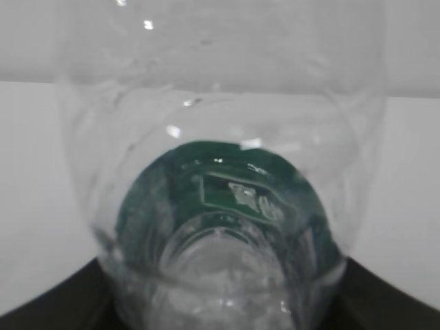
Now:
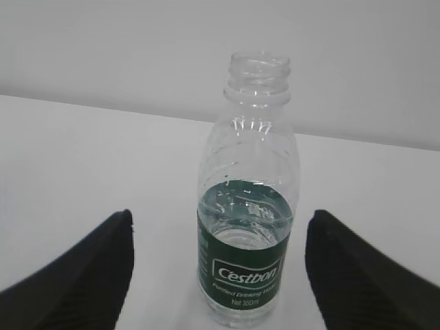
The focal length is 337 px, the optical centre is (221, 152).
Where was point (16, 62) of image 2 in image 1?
out of view
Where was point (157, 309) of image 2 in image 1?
out of view
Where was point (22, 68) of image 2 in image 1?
out of view
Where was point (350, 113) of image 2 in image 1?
[359, 54]
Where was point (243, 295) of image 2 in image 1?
out of view
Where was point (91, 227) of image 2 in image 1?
out of view
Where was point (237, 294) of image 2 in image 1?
out of view
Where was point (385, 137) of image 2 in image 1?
[405, 86]
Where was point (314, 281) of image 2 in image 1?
on the gripper
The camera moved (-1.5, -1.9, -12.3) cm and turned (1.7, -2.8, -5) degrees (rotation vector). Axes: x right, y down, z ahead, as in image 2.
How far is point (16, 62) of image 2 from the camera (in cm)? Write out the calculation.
Same point in image 1: out of view, so can't triangulate
Depth by eye ~ 49.8 cm
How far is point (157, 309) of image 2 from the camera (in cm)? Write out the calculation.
Same point in image 1: out of view, so can't triangulate
Depth by eye ~ 23.5 cm
